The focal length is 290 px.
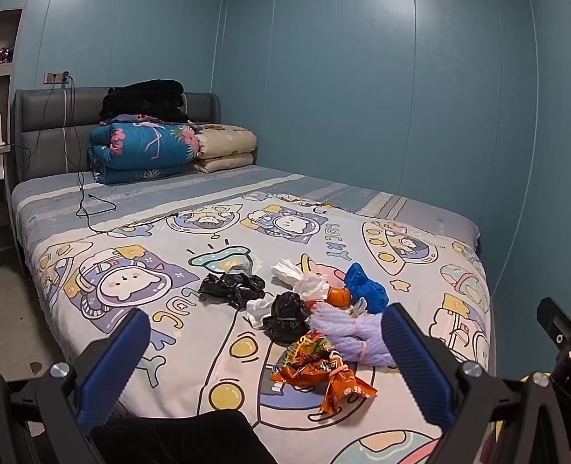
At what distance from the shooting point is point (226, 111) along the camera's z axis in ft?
8.124

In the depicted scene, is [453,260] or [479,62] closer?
[453,260]

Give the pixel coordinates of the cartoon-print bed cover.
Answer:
[87,238]

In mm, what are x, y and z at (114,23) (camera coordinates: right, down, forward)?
(-1262, -1596, 1453)

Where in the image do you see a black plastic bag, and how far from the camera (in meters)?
(231,287), 0.526 meters

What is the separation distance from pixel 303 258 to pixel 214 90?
94.32 inches

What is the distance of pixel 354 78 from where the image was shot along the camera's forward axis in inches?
69.36

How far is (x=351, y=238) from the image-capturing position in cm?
88.3

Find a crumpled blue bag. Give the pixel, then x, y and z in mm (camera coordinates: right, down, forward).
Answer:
(367,287), at (160, 109, 538)

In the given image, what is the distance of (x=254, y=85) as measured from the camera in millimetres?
2232

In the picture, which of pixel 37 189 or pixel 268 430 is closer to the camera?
pixel 268 430

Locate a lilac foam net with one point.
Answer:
(351,332)

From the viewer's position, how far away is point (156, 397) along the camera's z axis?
0.313 meters

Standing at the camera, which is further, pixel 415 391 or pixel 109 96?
pixel 109 96

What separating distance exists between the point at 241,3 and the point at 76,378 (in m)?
2.990

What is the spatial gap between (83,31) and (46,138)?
85.8cm

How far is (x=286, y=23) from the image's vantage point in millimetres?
1897

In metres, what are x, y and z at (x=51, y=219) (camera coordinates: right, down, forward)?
(-0.919, -0.045, 0.852)

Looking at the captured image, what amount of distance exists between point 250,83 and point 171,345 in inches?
93.54

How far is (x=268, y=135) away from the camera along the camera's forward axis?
228.9cm

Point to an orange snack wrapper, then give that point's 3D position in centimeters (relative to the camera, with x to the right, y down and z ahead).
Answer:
[325, 374], at (5.3, 17.9, 32.9)

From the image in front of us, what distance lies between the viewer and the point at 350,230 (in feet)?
3.102
